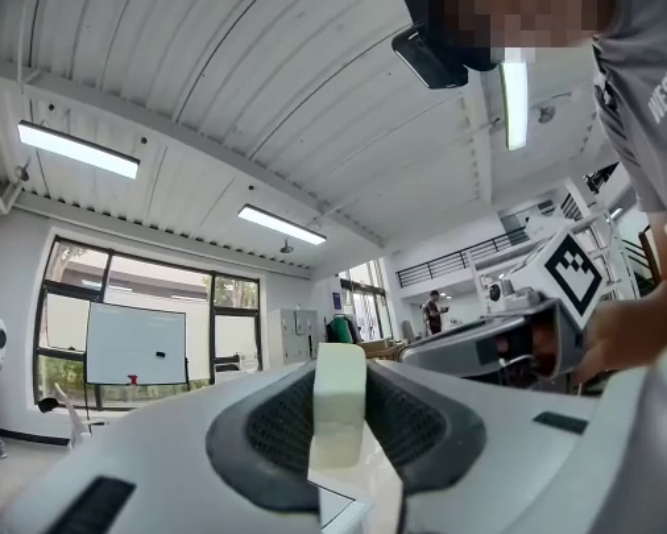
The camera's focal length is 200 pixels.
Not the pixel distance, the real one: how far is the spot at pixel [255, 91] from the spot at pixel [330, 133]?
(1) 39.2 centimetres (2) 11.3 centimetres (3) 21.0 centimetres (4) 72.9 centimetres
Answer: 4
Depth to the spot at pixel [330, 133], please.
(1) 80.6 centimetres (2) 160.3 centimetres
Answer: 2
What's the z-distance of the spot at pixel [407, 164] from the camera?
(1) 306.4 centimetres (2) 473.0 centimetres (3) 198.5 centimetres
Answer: 3
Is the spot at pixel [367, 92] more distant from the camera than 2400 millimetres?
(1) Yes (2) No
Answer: 2
